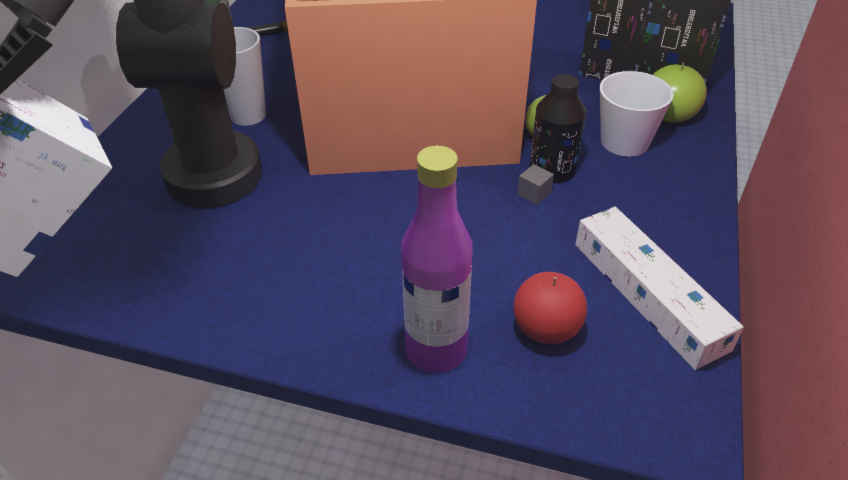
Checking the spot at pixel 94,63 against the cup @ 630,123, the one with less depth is the cup @ 630,123.
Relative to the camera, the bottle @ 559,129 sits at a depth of 82.8cm.
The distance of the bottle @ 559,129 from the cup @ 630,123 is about 10.6cm.
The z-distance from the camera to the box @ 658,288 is 71.0cm.
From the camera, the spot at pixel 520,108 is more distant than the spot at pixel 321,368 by 16.2cm.
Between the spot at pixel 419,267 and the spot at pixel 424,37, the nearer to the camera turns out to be the spot at pixel 419,267.
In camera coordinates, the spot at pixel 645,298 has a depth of 72.0cm.
